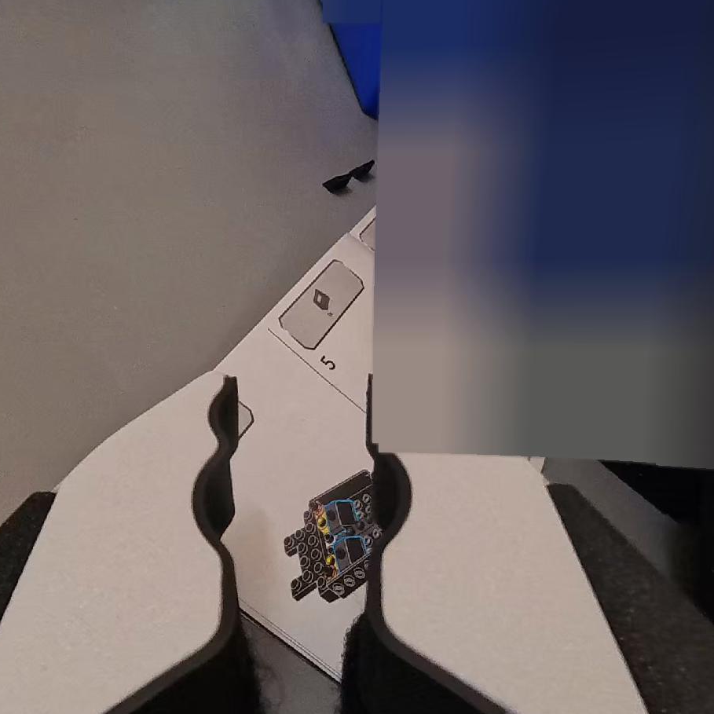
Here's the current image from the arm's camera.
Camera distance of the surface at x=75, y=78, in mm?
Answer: 272
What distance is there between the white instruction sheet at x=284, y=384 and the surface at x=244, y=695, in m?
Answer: 0.106
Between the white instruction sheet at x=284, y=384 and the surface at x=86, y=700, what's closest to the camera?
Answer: surface at x=86, y=700
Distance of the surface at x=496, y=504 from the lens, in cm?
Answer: 9.1
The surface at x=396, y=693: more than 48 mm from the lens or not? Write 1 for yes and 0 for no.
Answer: 1
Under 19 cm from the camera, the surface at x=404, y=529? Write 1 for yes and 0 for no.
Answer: 1
